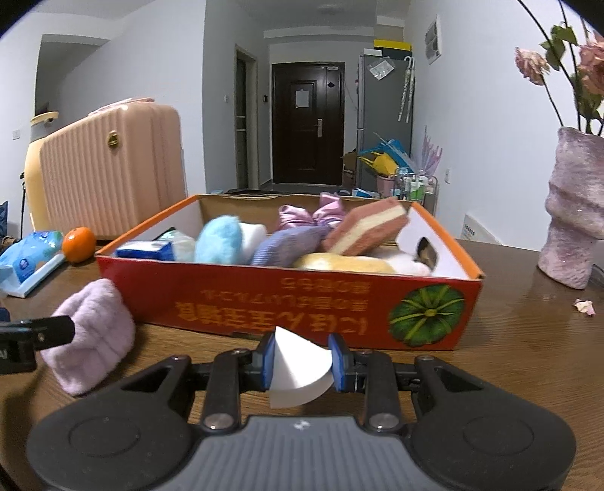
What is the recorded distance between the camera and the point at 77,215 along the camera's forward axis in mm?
386

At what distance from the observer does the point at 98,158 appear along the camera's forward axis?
33.2 centimetres

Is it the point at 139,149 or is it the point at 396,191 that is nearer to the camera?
the point at 139,149

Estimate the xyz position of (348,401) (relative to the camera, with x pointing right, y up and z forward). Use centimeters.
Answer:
(2.9, -8.3, 16.7)

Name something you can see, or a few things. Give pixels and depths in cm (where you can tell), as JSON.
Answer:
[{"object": "white wedge-shaped sponge", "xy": [298, 372], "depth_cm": 11.9}, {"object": "red cardboard box", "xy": [287, 302], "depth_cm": 19.8}, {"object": "blue pompom", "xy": [219, 242], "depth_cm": 21.1}, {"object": "pink vase", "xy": [574, 204]}, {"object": "lilac cuff", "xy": [94, 332], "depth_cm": 16.5}]

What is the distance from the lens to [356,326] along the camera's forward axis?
7.95 inches

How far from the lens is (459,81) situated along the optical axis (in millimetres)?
1122

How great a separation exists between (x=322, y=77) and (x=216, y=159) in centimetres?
243.8

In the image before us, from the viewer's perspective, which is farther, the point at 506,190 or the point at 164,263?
the point at 506,190

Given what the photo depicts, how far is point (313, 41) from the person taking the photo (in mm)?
3329

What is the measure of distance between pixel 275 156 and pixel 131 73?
2799 mm

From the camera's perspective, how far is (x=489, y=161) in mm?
946

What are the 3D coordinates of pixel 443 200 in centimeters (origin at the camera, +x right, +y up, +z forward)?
(87.7, 44.9, 155.8)

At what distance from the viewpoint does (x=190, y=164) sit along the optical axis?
8.099 ft

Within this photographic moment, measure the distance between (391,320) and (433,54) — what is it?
86.49 inches

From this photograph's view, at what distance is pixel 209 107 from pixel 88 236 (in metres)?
2.579

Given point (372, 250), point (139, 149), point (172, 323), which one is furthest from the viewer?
point (139, 149)

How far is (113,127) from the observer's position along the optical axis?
307mm
